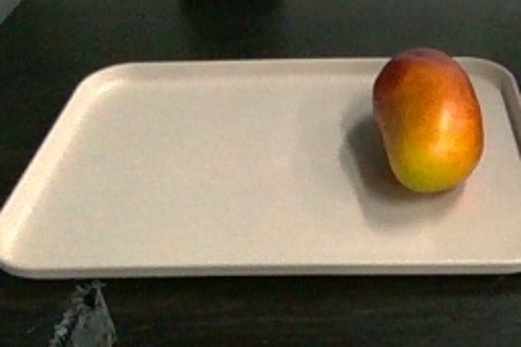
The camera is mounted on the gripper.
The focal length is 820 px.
1. How do the beige tray seen at (203, 169) and the object seen at (305, 321) compare, which is closer to the camera?
The object seen at (305, 321).
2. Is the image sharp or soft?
Soft
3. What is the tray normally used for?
Carrying or serving items
4. From this photo, how wide is the dark red mango seen at (426, 122)?
~58 millimeters.
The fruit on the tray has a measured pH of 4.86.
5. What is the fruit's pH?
4.86
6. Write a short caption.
A red, orange and yellow mango sits on the right side of a beige tray on a dark surface.
